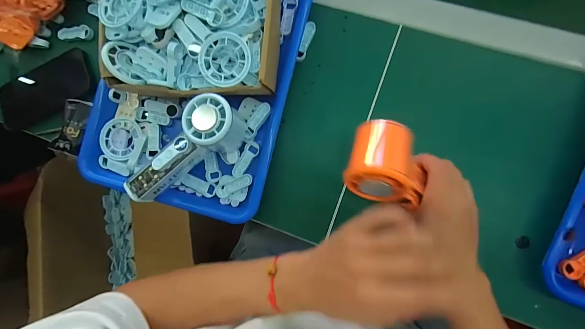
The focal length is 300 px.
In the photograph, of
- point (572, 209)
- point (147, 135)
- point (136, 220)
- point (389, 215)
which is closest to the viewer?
point (389, 215)

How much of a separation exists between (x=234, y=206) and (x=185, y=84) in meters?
0.158

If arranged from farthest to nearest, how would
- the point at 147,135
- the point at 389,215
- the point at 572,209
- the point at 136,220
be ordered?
1. the point at 136,220
2. the point at 147,135
3. the point at 572,209
4. the point at 389,215

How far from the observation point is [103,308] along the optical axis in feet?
0.808

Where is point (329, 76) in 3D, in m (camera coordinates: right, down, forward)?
(0.048, -0.113, 0.380)

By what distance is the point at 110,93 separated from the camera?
1.286ft

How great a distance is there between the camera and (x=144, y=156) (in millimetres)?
391

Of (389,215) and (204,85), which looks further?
(204,85)

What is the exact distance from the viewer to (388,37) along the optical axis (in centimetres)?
37.1

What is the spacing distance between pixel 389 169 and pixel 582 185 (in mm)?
230

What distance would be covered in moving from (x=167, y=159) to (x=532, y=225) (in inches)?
16.86

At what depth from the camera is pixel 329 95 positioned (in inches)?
15.00

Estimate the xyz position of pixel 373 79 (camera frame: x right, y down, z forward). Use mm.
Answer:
(102, -106, 372)

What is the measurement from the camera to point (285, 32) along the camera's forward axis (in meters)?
0.382

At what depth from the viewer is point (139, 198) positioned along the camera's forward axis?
339mm

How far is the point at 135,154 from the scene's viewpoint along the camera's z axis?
38.4 centimetres

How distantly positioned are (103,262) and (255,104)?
690 millimetres

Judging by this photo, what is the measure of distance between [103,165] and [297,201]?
26.8 centimetres

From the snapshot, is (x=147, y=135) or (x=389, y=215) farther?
(x=147, y=135)

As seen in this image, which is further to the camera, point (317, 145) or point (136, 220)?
point (136, 220)

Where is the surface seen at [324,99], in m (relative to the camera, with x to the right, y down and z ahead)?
(0.041, -0.085, 0.383)

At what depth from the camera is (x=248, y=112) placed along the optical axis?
386 millimetres

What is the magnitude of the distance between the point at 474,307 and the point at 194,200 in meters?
0.322
